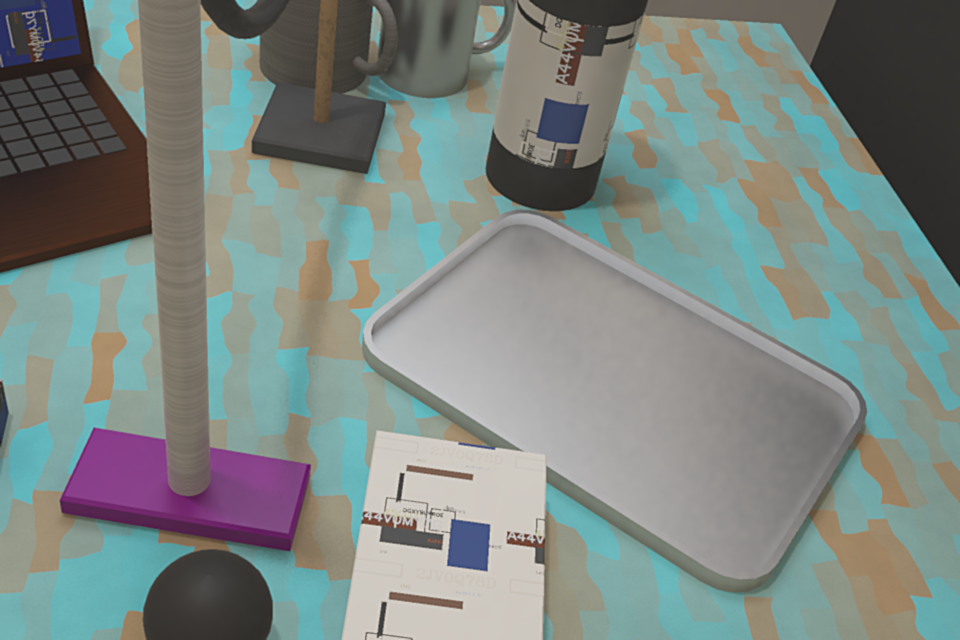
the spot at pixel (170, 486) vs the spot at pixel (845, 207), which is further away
The spot at pixel (845, 207)
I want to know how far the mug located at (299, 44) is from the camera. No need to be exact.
87 centimetres
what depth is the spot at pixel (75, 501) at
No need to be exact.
58 centimetres
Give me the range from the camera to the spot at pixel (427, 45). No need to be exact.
89 centimetres
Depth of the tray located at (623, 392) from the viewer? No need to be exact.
71 centimetres
